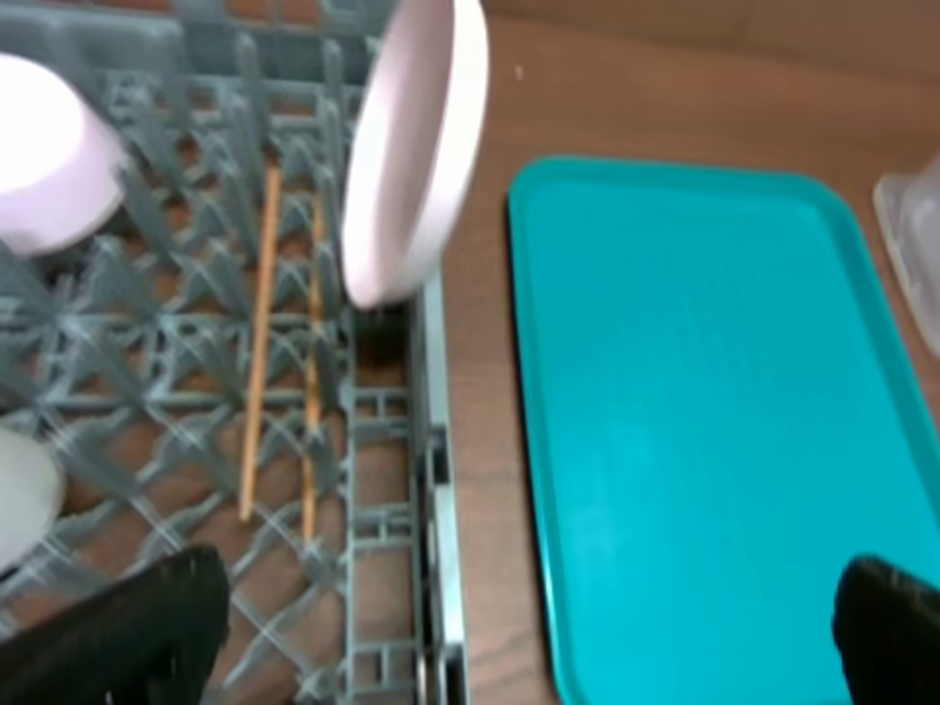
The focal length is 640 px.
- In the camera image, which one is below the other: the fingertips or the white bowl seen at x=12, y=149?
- The fingertips
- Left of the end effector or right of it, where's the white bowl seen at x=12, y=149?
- Left
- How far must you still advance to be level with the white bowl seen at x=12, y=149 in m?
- ~0.266 metres
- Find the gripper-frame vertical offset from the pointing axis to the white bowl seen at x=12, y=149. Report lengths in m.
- Up 0.024 metres
